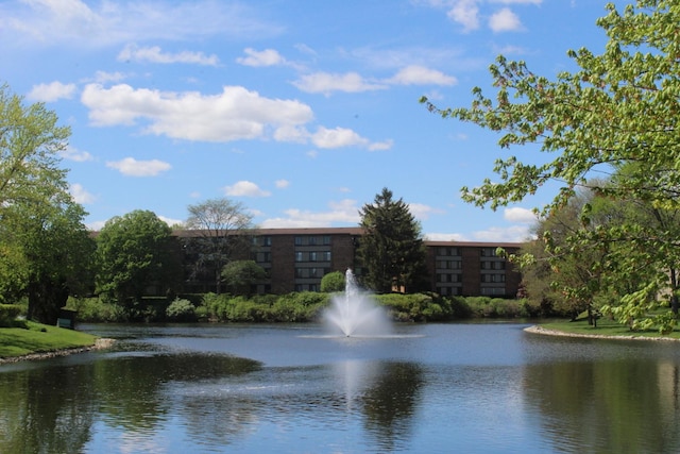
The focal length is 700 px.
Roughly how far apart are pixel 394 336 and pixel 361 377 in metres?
28.3

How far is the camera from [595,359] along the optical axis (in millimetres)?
35656

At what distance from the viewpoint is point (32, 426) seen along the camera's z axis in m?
17.7

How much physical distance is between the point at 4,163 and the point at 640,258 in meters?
37.1

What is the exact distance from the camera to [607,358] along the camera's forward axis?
36156 millimetres

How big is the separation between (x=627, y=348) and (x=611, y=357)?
6.98 m

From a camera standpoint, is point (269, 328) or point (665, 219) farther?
point (269, 328)

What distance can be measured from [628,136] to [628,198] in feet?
7.97

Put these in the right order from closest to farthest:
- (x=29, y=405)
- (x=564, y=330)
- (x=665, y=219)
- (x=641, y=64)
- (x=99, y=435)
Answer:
(x=641, y=64) < (x=99, y=435) < (x=29, y=405) < (x=665, y=219) < (x=564, y=330)

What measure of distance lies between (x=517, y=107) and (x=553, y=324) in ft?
209

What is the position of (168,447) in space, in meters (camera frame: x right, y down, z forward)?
(-3.89, 4.98, 15.75)

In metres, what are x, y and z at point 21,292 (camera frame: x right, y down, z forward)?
(-28.84, 5.97, 63.00)

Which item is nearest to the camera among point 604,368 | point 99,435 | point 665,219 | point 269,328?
point 99,435

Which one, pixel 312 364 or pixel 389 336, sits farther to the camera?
pixel 389 336

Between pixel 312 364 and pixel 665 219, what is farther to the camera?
pixel 665 219

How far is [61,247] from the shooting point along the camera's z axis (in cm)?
5859

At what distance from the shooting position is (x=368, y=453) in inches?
598

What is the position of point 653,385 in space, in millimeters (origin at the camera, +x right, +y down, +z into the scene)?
(11595, 5846, 25672)

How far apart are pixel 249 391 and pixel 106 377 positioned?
23.5 feet

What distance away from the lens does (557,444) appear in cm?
1591

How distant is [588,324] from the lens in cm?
6538

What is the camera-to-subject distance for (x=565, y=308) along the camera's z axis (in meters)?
72.9

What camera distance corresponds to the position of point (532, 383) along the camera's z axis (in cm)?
2681
